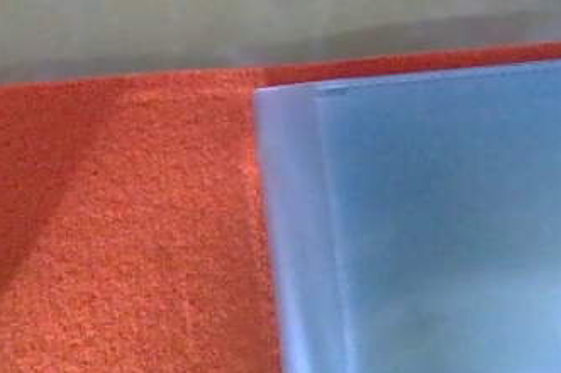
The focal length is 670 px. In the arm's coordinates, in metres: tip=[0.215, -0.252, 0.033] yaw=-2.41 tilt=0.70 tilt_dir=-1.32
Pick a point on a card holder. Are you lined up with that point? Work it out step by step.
Card holder: pixel (449, 207)
Spot straight below the gripper: (215, 325)
Error right in the image ≈ 0.039 m
Error up in the image ≈ 0.020 m
Image right, in the arm's axes = (cos(yaw), sin(yaw)) = (cos(-2.41), sin(-2.41)) = (-0.744, -0.668)
Image up, in the arm's axes = (-sin(yaw), cos(yaw)) = (0.668, -0.744)
Move = error right · image right + error up · image up = 0.039 · (-0.744, -0.668) + 0.020 · (0.668, -0.744) = (-0.016, -0.041) m
Goal = tip + move = (0.215, -0.252) + (-0.016, -0.041) = (0.199, -0.293) m
Distance to move = √((-0.016)² + (-0.041)²) = 0.044 m
Lined up (within 0.02 m)? 0.044 ≥ 0.02, so no
